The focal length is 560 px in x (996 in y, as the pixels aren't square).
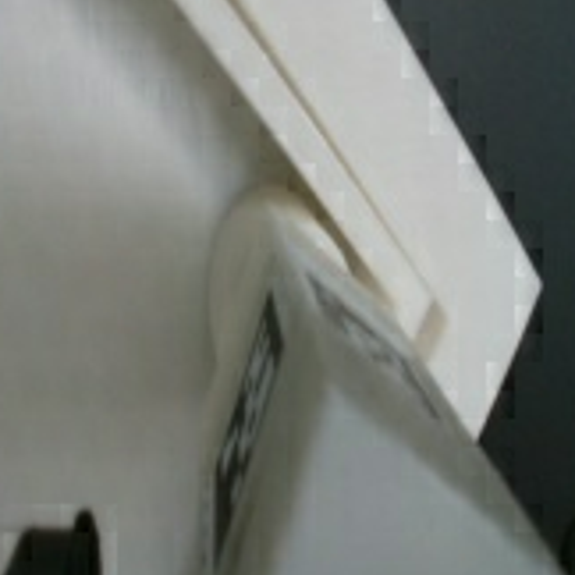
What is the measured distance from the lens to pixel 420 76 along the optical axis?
0.126 meters

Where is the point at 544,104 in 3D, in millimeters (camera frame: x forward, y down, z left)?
(170, -31, -78)

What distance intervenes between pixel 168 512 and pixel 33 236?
54 millimetres

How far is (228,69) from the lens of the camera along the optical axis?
0.115 m

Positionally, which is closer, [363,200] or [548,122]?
[363,200]

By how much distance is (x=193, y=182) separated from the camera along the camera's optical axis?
0.144 metres

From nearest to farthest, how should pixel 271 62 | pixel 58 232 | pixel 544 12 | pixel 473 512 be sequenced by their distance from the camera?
pixel 473 512, pixel 271 62, pixel 58 232, pixel 544 12

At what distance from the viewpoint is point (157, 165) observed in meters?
0.141

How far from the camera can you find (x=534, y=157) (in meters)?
0.171

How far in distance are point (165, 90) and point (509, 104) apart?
0.100 metres

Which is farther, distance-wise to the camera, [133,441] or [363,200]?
[133,441]

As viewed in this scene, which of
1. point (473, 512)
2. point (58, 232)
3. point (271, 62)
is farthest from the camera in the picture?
point (58, 232)

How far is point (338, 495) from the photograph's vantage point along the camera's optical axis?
5.4 cm

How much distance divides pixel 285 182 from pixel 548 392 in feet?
0.334

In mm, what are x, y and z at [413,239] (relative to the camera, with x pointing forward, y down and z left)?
(132, -6, -30)

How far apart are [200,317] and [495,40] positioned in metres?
0.096

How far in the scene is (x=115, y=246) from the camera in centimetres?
14.2

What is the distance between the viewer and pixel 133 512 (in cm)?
15.4

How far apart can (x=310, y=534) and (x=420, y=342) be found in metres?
0.091

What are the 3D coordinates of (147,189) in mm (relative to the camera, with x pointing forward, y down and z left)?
(141, -14, 35)

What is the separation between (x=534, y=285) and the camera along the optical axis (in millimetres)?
144

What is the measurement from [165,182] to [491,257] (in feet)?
0.270

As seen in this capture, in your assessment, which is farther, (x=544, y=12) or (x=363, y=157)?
(x=544, y=12)
